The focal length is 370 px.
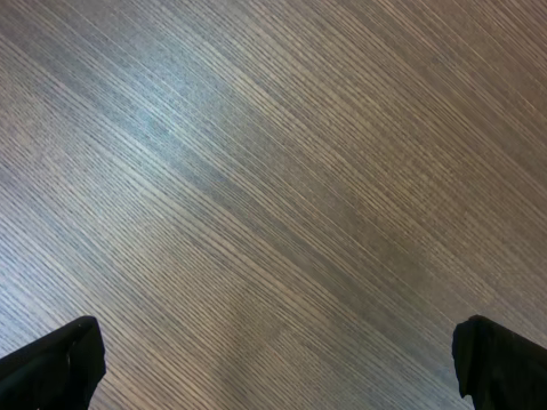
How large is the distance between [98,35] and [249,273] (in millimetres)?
165

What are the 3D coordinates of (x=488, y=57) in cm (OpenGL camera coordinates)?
(13.5, 9.3, -22.7)

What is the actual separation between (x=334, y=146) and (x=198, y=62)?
0.095 m

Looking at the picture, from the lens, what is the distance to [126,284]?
0.724 feet

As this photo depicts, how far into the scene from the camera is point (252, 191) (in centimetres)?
22.3

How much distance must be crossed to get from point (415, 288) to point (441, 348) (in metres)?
0.043

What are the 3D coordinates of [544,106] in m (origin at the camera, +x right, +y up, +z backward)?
(0.173, 0.063, -0.229)

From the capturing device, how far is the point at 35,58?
217 millimetres

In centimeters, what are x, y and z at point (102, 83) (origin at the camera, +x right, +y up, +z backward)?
(-10.0, 7.1, -21.8)

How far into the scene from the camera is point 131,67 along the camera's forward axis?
0.219 m

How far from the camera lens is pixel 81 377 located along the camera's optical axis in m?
0.087

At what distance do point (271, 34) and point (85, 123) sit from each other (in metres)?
0.121

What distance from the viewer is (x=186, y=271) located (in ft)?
0.728

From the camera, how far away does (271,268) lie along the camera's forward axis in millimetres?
224

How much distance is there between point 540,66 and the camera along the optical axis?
22.8 cm

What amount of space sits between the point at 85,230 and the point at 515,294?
0.269 meters

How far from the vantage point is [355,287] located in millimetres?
226

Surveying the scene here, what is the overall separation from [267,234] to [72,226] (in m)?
0.114
